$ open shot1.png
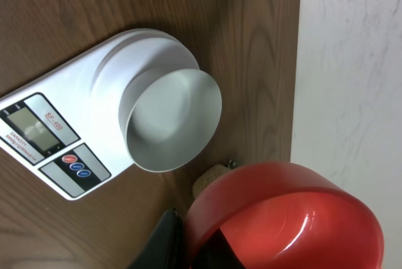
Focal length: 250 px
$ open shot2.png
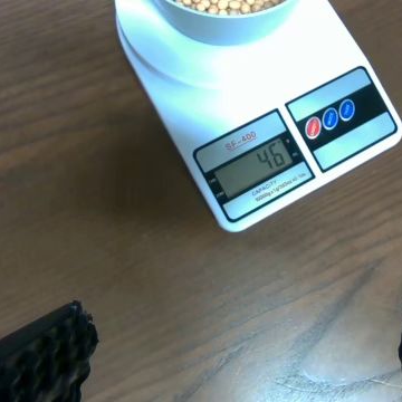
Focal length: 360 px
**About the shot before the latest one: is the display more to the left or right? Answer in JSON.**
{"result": "left"}

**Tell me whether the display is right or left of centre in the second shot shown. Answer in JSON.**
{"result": "right"}

